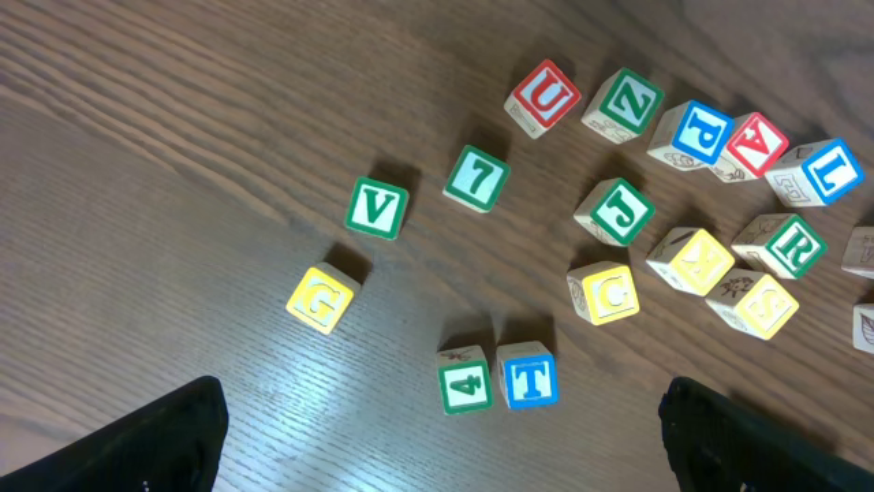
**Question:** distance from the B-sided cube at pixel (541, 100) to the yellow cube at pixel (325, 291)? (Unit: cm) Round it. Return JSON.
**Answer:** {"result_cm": 17}

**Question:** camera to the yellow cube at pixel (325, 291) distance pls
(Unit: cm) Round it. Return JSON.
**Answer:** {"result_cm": 26}

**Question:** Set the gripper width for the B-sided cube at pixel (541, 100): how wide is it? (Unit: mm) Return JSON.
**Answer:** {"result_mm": 38}

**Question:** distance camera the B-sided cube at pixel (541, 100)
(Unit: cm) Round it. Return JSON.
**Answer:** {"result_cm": 26}

